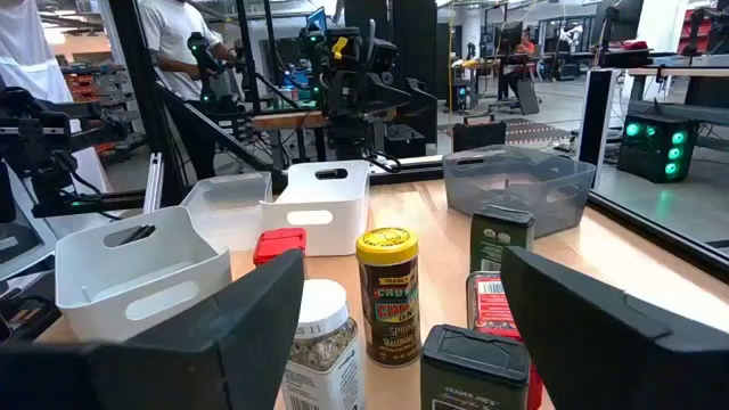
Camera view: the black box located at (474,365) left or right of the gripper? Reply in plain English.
The black box located at (474,365) lies to the gripper's right.
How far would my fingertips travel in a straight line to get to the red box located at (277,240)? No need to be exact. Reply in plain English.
Measured at the fingertips, my distance to the red box located at (277,240) is 0.27 m.
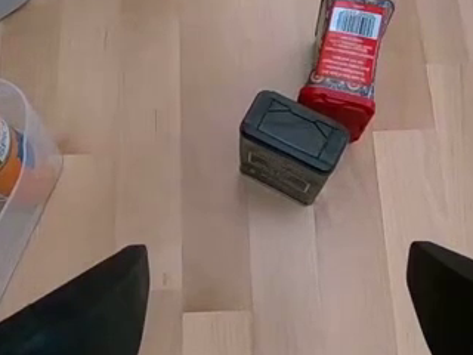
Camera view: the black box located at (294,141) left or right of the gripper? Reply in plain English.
The black box lies to the gripper's right.
